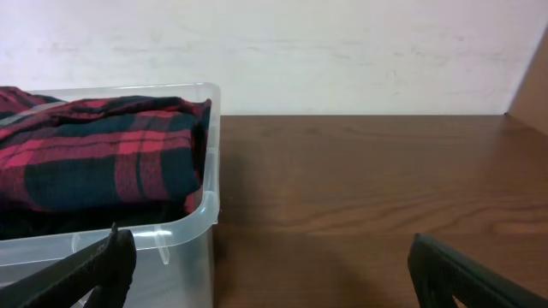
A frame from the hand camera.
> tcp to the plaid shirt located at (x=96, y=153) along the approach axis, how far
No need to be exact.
Close to 0.09 m.
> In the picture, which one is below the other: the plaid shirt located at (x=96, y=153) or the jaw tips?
In the picture, the jaw tips are below the plaid shirt located at (x=96, y=153).
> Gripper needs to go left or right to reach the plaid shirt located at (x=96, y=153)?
Left, judging by the image.
